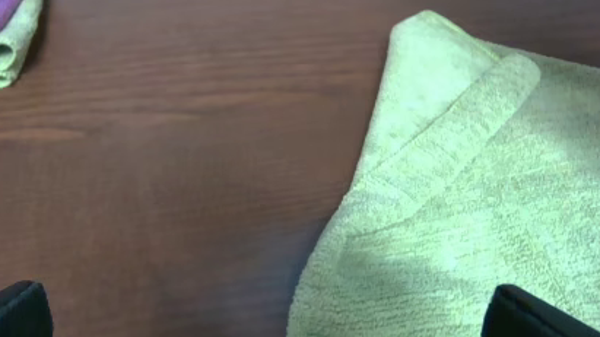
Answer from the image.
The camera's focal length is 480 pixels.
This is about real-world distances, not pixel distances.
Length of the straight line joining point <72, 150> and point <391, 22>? 0.267 metres.
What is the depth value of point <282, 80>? 0.340 metres.
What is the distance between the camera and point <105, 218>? 0.259 metres.
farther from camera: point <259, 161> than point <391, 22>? No.
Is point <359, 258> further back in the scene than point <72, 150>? No.
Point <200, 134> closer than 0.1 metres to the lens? No.
